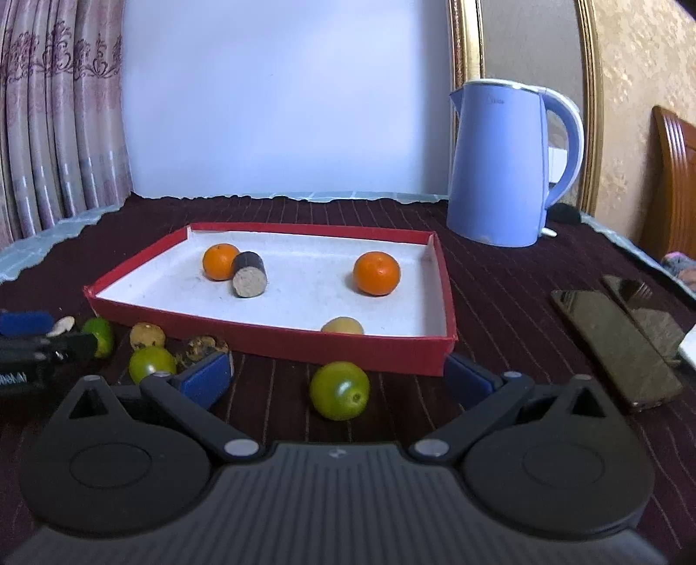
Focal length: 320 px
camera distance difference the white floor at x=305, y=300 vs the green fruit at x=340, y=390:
125 mm.
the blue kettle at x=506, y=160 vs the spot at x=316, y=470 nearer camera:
The spot at x=316, y=470.
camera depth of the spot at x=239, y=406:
182 mm.
